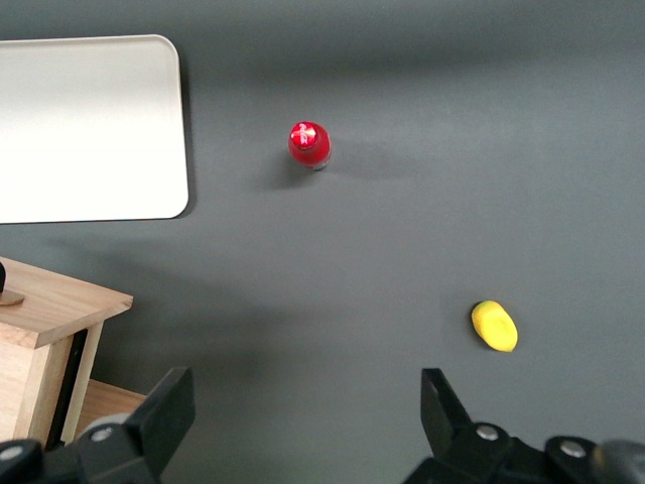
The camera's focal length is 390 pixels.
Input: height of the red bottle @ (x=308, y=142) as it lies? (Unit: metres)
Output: 0.192 m
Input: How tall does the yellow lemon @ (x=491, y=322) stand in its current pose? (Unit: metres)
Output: 0.048 m
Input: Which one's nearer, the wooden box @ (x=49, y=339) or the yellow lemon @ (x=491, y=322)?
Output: The wooden box
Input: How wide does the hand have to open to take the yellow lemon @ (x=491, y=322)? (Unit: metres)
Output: 0.051 m
